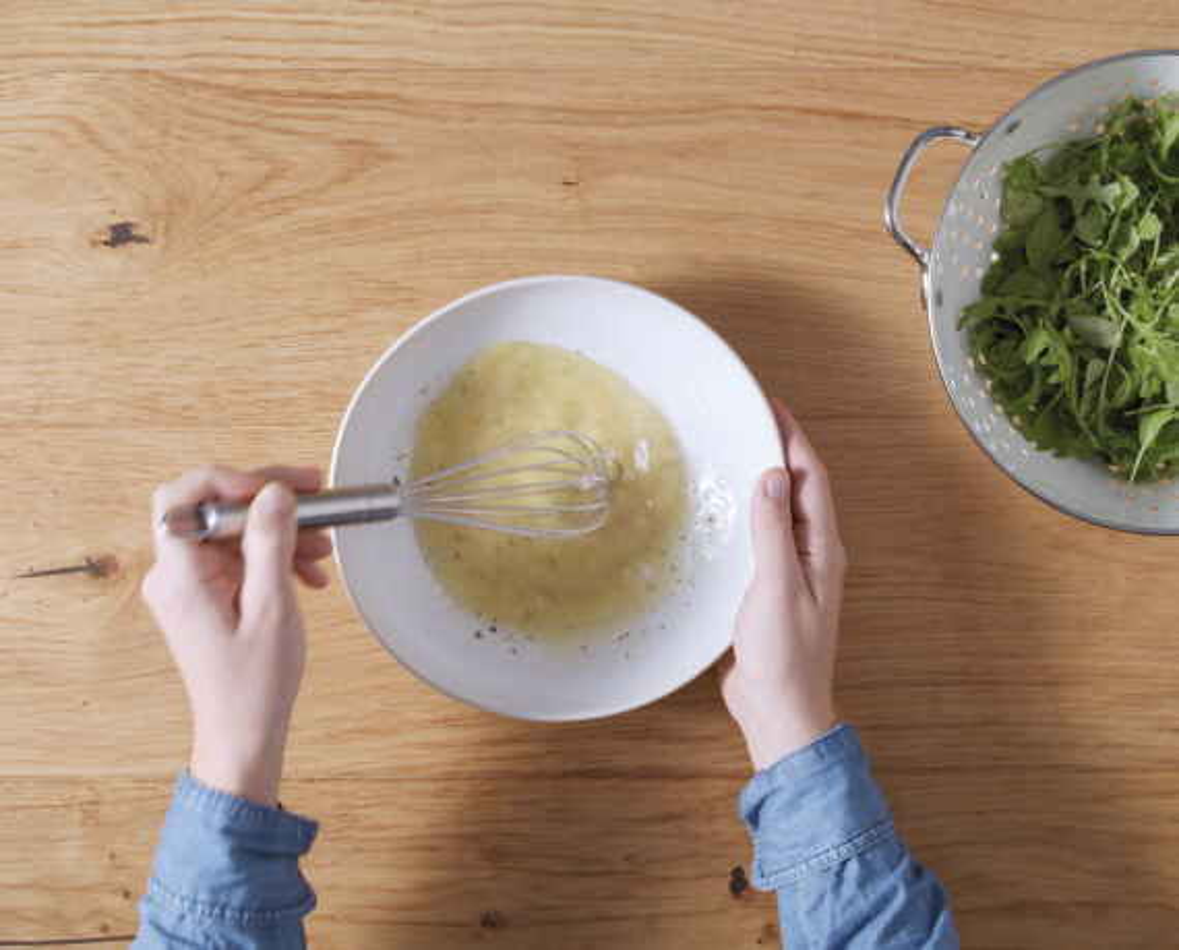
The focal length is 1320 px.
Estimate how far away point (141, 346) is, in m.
0.659
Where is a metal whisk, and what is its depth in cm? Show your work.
Pixel: (458, 495)
Endpoints: (164, 524), (611, 479)
Apparent size = √((611 − 164)² + (524 − 479)²) = 449 px
Real size ≈ 22.0 cm
Depth = focal length × real size / apparent size = 1320 × 22.0 / 449 = 64.7 cm
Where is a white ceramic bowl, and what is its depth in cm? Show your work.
Pixel: (712, 468)
Endpoints: (456, 696), (667, 303)
Apparent size = √((667 − 456)² + (696 − 303)²) = 446 px
Real size ≈ 21.6 cm
Depth = focal length × real size / apparent size = 1320 × 21.6 / 446 = 63.9 cm
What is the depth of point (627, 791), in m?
0.653
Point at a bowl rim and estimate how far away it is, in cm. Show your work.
Pixel: (387, 357)
Endpoints: (520, 717), (545, 274)
Apparent size = √((545 − 520)² + (717 − 274)²) = 444 px
Real size ≈ 20.4 cm
Depth = focal length × real size / apparent size = 1320 × 20.4 / 444 = 60.6 cm
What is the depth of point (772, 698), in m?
0.609
